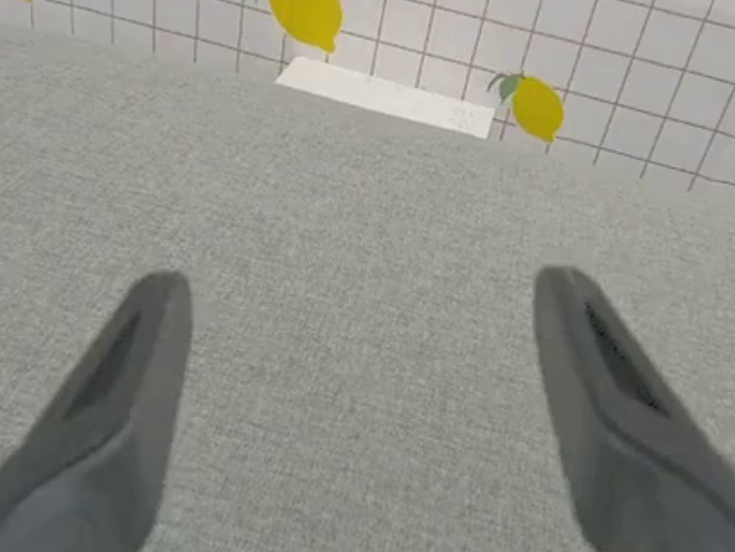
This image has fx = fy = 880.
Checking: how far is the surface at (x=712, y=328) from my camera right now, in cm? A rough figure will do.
29 centimetres

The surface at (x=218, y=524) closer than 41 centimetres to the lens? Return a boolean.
True

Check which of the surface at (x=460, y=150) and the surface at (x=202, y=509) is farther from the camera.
The surface at (x=460, y=150)

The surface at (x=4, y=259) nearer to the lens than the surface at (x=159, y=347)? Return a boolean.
False

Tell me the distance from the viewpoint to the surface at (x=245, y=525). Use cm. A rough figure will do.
21 centimetres

